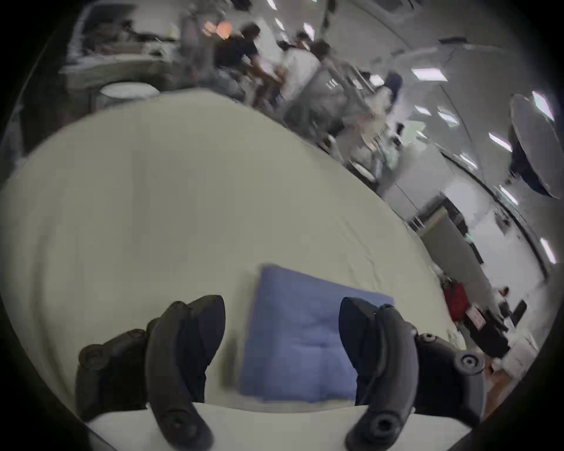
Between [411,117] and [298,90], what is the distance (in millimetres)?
6020

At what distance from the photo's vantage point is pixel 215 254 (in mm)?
197

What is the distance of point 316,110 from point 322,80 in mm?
214

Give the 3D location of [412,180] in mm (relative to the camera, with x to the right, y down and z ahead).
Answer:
(2604, -907, 2612)

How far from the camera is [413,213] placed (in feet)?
9.72

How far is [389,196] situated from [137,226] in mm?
3744

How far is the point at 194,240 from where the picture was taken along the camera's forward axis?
0.19 metres

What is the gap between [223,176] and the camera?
30.2 cm

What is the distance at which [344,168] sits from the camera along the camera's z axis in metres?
1.01

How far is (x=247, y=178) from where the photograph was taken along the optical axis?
340 mm

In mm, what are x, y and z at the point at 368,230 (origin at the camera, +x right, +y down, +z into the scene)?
(297, 17, 527)

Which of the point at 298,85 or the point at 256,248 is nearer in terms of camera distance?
the point at 256,248

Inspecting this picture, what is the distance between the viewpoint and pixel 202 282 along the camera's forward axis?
16.5 cm

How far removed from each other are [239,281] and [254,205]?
148 millimetres

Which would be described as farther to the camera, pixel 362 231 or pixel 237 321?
pixel 362 231

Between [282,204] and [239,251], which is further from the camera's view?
[282,204]

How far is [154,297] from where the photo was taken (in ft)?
0.41

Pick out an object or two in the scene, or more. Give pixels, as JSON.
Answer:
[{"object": "shirt", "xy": [302, 335]}]
